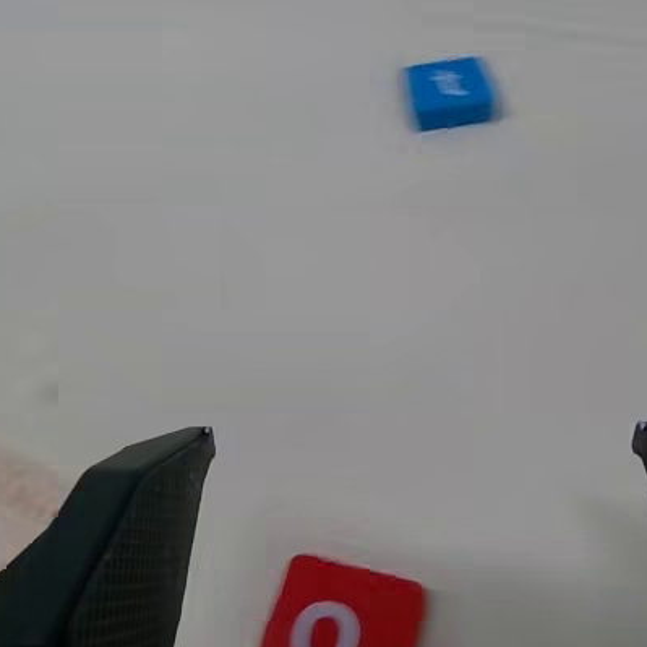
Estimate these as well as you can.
(1) Do you know how wide the blue block is?
Solution: approx. 3.2 centimetres
